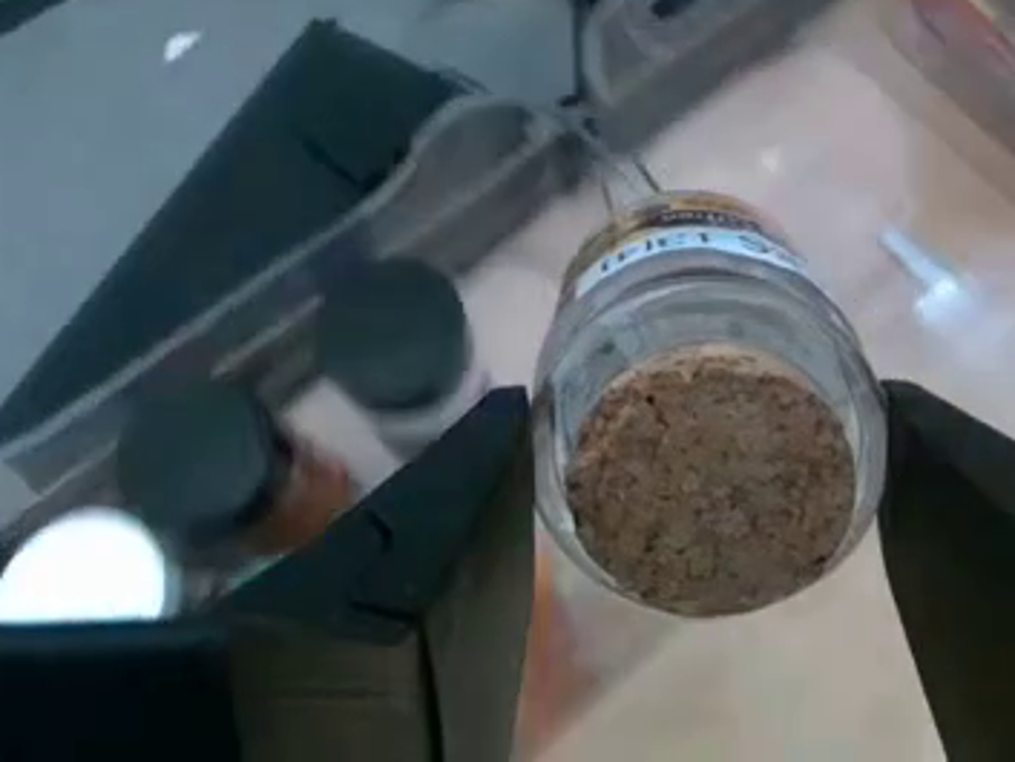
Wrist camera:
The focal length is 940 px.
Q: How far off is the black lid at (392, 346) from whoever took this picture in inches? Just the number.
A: 11
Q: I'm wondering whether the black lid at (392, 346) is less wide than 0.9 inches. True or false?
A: False.
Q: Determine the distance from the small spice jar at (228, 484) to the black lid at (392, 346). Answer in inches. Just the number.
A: 2
